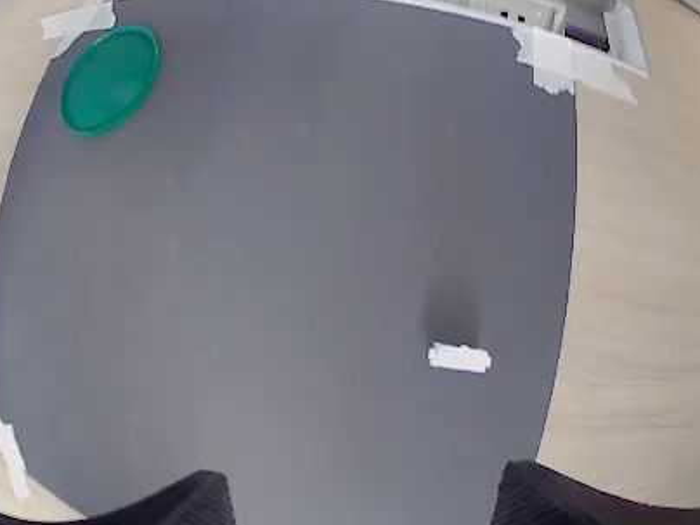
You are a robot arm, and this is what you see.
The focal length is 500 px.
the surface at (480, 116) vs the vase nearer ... Vase not found
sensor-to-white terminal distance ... 0.23 meters
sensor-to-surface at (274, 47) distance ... 0.27 meters
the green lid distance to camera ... 0.27 meters
